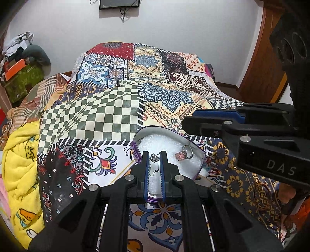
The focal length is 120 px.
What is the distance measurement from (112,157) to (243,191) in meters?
0.226

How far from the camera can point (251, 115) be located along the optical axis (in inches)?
3.65

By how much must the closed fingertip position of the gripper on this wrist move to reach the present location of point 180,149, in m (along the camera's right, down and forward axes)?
(0.035, -0.001, 0.030)

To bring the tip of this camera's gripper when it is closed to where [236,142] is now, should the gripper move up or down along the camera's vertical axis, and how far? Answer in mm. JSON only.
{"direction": "up", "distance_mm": 24}

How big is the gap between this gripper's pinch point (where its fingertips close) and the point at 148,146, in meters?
0.034

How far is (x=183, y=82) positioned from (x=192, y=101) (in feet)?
1.025

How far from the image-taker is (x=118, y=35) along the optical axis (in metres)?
0.965

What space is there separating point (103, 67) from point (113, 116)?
14.46 inches

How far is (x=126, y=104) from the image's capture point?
0.204 meters

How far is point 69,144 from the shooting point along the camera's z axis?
0.141 metres

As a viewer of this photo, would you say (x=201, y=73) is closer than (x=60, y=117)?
No

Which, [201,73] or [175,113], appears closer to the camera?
[175,113]

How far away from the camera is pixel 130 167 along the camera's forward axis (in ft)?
0.503

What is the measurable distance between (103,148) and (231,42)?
1998 millimetres

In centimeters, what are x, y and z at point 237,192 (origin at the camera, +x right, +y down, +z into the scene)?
(13.7, 11.3, 13.9)

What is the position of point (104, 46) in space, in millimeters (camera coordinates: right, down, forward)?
(-259, -396, 471)

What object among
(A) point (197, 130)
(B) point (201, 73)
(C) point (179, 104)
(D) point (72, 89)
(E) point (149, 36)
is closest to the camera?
(A) point (197, 130)

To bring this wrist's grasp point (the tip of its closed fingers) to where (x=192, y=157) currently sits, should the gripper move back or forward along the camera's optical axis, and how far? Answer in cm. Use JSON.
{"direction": "forward", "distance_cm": 2.3}

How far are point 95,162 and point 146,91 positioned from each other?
17.5cm

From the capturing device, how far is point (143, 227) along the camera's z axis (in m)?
0.098

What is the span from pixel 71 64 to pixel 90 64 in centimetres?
109.1

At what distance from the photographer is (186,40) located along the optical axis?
1.152 m

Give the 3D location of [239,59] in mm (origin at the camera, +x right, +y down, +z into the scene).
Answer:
(1397, -1088, 1403)

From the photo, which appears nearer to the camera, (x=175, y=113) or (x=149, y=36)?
(x=175, y=113)

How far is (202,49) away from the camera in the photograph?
1.268 m

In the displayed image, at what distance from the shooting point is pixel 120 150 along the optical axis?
0.553 ft

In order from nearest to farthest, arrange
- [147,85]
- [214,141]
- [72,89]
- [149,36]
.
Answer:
[214,141]
[147,85]
[72,89]
[149,36]
